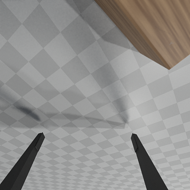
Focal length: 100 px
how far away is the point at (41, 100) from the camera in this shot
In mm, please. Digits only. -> 108
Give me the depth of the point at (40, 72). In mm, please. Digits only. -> 90
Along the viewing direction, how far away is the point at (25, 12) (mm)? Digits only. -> 67
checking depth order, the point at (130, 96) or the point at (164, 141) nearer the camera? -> point at (130, 96)
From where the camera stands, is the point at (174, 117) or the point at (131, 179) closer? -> point at (174, 117)
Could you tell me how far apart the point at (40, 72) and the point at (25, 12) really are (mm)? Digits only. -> 42
